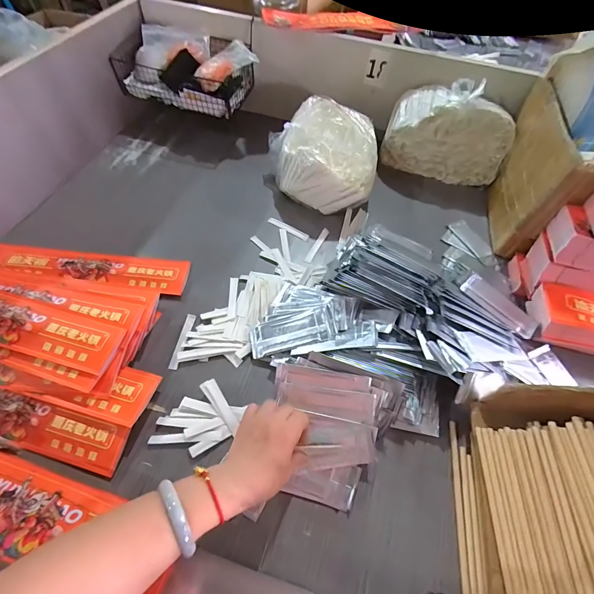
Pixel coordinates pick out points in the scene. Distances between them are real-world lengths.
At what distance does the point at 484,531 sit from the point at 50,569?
1.425 ft

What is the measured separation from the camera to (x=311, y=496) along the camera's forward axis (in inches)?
16.21

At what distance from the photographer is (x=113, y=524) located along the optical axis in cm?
27.3

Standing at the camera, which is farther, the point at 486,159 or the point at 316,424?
the point at 486,159

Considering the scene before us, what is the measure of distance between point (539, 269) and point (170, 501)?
63.2cm

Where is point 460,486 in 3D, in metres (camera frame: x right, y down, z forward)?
(0.210, 0.244, 0.429)

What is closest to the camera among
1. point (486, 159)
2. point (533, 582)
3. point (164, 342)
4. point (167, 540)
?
point (167, 540)

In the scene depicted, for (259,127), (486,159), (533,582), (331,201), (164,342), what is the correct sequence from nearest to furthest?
(533,582), (164,342), (331,201), (486,159), (259,127)

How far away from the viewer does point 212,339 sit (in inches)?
20.17

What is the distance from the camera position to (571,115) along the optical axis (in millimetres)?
566

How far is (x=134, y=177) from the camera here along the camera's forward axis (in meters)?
0.722

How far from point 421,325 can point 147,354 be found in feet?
1.331

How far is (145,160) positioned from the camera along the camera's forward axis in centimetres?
74.5

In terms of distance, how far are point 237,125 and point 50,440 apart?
713mm

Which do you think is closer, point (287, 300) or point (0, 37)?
point (287, 300)

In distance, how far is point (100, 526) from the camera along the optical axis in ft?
0.888

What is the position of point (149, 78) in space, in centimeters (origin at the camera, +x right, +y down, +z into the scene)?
(-31.8, -47.1, 72.1)

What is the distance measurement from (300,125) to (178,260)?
1.166 ft

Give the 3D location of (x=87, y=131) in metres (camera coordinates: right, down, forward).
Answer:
(-0.452, -0.357, 0.719)

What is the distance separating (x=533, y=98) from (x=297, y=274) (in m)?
0.581

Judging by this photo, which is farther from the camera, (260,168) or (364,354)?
(260,168)

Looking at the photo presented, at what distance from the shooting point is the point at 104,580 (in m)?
0.254

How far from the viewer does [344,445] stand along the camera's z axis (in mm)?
424
